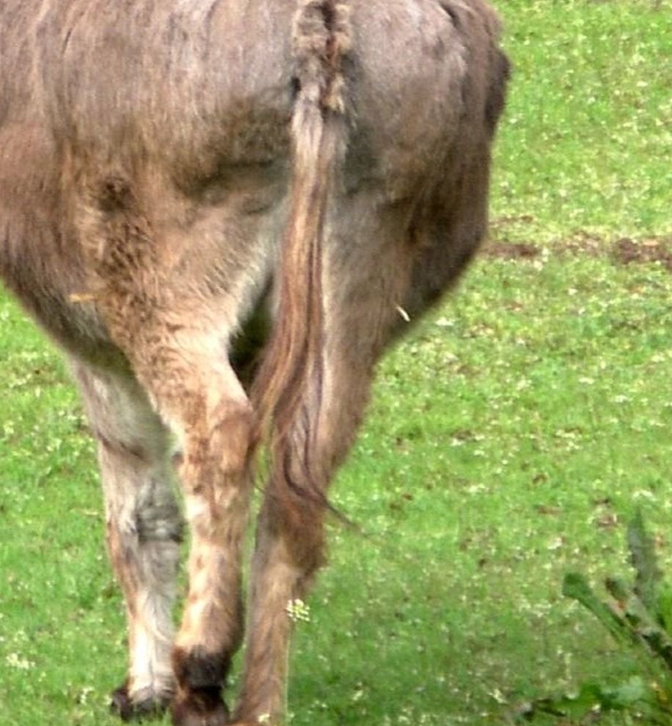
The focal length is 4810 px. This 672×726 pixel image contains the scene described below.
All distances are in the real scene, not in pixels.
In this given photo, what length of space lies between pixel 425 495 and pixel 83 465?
1.60m

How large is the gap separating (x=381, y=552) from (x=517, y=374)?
3.39 m

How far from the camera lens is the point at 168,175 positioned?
1042 centimetres

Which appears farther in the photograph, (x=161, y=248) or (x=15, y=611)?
(x=15, y=611)

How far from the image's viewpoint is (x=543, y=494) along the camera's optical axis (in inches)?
612

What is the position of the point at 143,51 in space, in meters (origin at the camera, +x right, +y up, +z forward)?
(-0.42, 0.68, 10.53)

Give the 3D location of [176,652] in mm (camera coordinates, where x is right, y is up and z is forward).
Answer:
(-338, -615, 10235)

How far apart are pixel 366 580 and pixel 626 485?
1616mm

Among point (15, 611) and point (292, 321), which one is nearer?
point (292, 321)

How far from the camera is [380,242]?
10617mm

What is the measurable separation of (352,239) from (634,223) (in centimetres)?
1112

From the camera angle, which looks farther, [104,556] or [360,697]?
[104,556]

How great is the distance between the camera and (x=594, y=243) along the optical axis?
21064 millimetres

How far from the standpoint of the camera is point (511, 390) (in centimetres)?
1762

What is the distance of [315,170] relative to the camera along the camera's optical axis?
1002cm

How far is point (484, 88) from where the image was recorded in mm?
11026

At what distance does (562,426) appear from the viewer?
16857 millimetres

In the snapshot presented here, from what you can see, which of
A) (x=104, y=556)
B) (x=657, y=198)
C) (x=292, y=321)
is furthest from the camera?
(x=657, y=198)

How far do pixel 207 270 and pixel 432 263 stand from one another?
0.98 metres

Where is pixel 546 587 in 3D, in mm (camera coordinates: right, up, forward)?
(607, -646, 13911)

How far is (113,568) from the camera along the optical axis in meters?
12.5

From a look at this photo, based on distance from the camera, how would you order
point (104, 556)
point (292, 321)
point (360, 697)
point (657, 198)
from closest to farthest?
point (292, 321) < point (360, 697) < point (104, 556) < point (657, 198)

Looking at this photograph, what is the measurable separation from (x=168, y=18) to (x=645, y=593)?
6.14 ft
